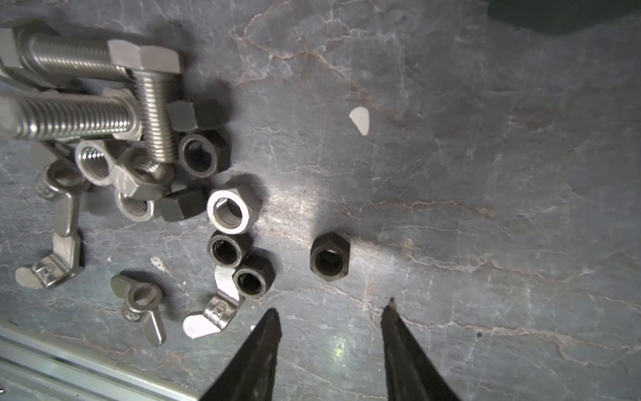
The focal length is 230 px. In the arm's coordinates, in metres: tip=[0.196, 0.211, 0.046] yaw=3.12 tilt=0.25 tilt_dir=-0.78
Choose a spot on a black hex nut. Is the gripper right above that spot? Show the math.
Black hex nut: at (181, 205)
Where the gripper would land: (335, 278)
Offset right in the picture ≈ -0.077 m
Offset up in the picture ≈ 0.037 m
Picture right, in the arm's axes = (cos(yaw), sin(yaw)) = (cos(3.12), sin(3.12)) = (-1.000, 0.022)
Picture up, in the arm's axes = (-sin(yaw), cos(yaw)) = (-0.022, -1.000)
Move = offset right · picture right + offset up · picture up = -0.077 · (-1.000, 0.022) + 0.037 · (-0.022, -1.000) = (0.076, -0.039) m
New position = tip + move = (0.196, 0.211) + (0.076, -0.039) = (0.272, 0.172) m
Length of the move = √(0.076² + (-0.039)²) = 0.085 m
Lined up (within 0.02 m)? 0.085 ≥ 0.02, so no
